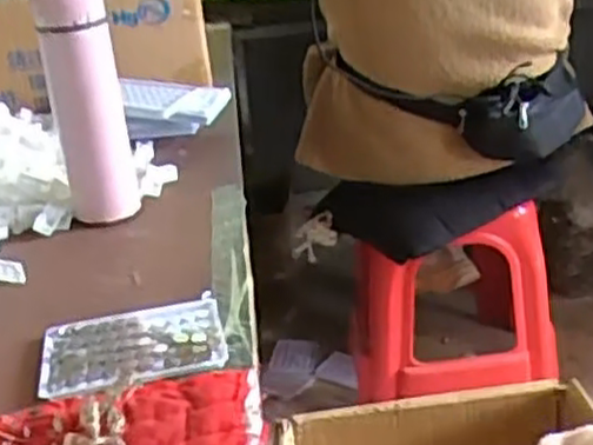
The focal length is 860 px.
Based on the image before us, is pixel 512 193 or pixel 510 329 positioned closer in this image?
pixel 512 193

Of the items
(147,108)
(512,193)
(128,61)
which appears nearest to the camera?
(147,108)

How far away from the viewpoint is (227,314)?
0.709m

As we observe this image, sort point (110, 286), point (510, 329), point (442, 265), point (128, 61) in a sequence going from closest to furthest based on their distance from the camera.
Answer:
point (110, 286)
point (128, 61)
point (442, 265)
point (510, 329)

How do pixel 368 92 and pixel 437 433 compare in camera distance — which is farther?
pixel 368 92

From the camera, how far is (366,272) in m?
1.408

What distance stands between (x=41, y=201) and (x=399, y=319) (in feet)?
2.454

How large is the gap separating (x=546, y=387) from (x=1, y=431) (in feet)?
1.906

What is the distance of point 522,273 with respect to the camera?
1540 millimetres

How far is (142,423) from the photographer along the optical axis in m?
0.568

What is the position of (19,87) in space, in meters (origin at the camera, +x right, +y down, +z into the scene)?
(-0.347, -0.170, 1.129)

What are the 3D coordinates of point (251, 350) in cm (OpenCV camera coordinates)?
(-3.3, 9.5, 64.8)

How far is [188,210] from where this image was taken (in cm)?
91.9

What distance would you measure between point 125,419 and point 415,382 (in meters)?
1.036

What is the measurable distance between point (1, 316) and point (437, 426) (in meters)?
0.448

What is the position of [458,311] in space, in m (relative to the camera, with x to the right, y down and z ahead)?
(0.359, 0.197, 1.891)

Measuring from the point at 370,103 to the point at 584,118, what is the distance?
1.258 feet

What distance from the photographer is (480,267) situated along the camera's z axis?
1.653 metres

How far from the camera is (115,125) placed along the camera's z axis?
91.0cm

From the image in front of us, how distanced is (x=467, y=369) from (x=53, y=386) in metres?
1.031

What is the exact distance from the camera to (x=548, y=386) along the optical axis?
91.9cm

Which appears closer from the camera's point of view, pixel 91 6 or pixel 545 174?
pixel 91 6

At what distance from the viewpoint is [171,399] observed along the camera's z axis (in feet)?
1.932
